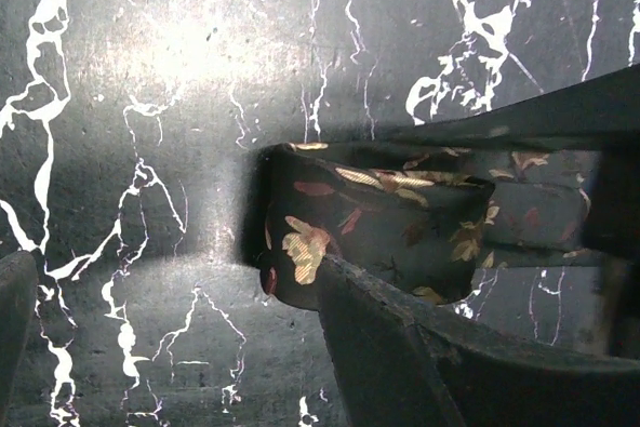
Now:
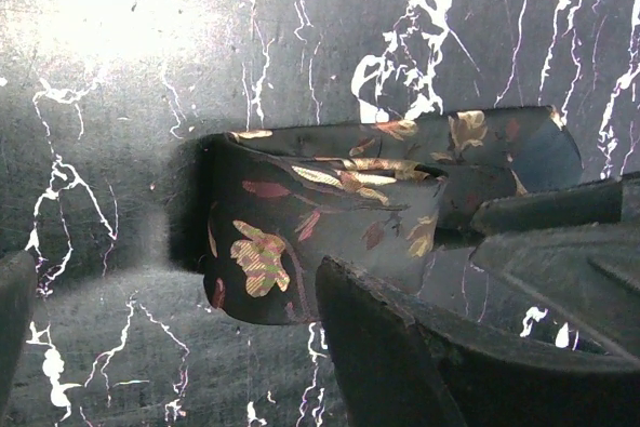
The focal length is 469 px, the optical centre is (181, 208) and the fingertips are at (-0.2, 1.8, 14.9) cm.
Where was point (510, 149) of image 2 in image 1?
[580, 169]
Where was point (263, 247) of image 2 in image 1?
[310, 239]
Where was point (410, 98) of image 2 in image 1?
[467, 117]
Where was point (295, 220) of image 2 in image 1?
[339, 216]
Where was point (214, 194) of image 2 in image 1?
[271, 195]
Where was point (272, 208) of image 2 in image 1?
[319, 205]
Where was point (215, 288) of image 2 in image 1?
[268, 276]
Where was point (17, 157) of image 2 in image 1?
[108, 158]
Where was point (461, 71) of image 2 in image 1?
[522, 93]
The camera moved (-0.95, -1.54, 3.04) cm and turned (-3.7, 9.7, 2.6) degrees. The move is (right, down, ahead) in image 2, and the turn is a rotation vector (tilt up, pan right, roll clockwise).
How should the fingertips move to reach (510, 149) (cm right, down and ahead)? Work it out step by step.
In image 1: (580, 169)
Lens distortion: small
Without the rotation = (580, 169) rotated by (3.7, -9.7, -2.6) degrees = (459, 130)
Parallax in x = 459 − 510 = -51 px
Pixels from centre = 459 − 181 = 278 px
Depth = (focal length × move right − pixels from centre × move ahead) / parallax = (469 × (-0.95) − 278 × 3.04) / (-51) = (-445.55 − 845.12) / (-51) = -1290.67 / (-51) = 25.3 cm
Right of the camera ≈ 18.0 cm
Down from the camera ≈ -3.2 cm
Offset = (right, down, depth) − fingertips = (18.0, -3.2, 25.3) − (-0.2, 1.8, 14.9) = (18.2, -5.0, 10.4) cm
Between the fingers? no
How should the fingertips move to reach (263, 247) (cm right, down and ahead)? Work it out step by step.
In image 1: (310, 239)
Lens distortion: small
Without the rotation = (310, 239) rotated by (3.7, -9.7, -2.6) degrees = (228, 204)
Parallax in y = 204 − 247 = -43 px
Pixels from centre = 204 − 208 = -4 px
Depth = (focal length × move down − pixels from centre × move ahead) / parallax = (469 × (-1.54) − (-4) × 3.04) / (-43) = (-722.26 − (-12.16)) / (-43) = -710.1 / (-43) = 16.5 cm
Right of the camera = (x − centre x) × depth / focal length = (263 − 181) × 16.5 / 469 = 2.9 cm
Down from the camera = (y − centre y) × depth / focal length = (247 − 208) × 16.5 / 469 = 1.4 cm
Offset = (right, down, depth) − fingertips = (2.9, 1.4, 16.5) − (-0.2, 1.8, 14.9) = (3.1, -0.4, 1.6) cm
Between the fingers? maybe
